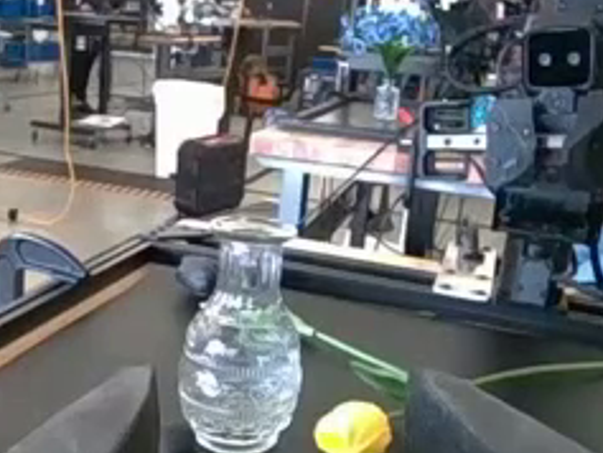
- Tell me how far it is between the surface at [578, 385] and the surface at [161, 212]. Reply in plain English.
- The 3D distance between the surface at [578, 385] and the surface at [161, 212] comes to 3726 mm.
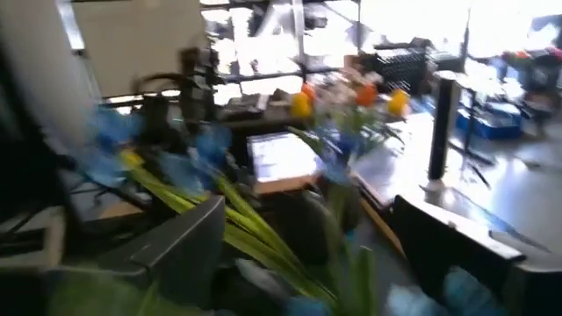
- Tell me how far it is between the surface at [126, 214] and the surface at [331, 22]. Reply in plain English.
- The 3D distance between the surface at [126, 214] and the surface at [331, 22] comes to 3029 mm.
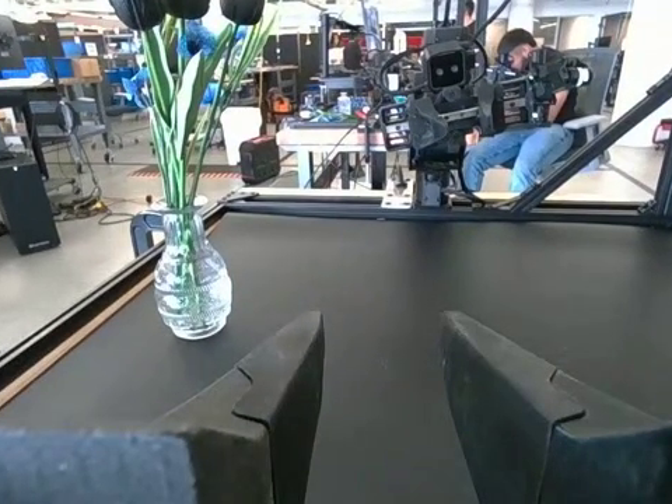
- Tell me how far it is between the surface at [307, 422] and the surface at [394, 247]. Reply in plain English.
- The 3D distance between the surface at [307, 422] and the surface at [394, 247] comes to 565 mm.
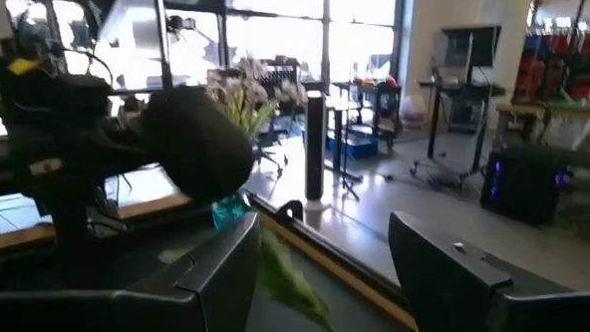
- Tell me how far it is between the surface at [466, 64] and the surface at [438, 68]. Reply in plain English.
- The 3D distance between the surface at [466, 64] and the surface at [438, 68] comes to 566 mm.
